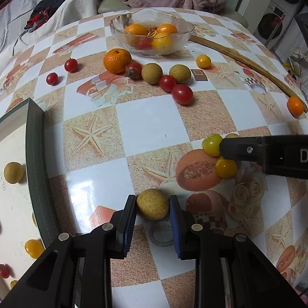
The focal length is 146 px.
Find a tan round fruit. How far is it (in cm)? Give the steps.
Location: (152, 208)
Edges: (137, 204), (169, 204)
Apparent span = 169 - 137 = 32 px
Actual span: about 2.4 cm
Distance from the camera = focal length * actual span / apparent span = 146 * 2.4 / 32 = 10.9 cm
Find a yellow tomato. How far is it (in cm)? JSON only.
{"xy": [203, 61], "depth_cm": 16.3}
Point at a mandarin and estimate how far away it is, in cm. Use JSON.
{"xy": [117, 60], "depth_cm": 14.3}
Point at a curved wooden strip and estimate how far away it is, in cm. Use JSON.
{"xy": [246, 63], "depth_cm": 18.8}
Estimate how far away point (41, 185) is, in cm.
11.3
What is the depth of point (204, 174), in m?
0.137
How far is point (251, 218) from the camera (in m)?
0.127
